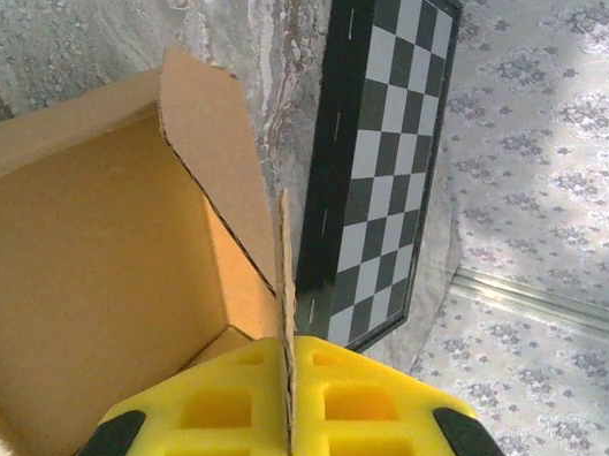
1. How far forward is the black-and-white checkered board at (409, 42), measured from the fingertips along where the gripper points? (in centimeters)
34.5
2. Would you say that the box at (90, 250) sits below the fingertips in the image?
no
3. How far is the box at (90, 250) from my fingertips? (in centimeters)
16.2
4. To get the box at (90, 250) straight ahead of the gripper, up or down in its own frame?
down
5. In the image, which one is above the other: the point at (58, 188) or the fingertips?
the point at (58, 188)
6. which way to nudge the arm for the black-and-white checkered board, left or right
right
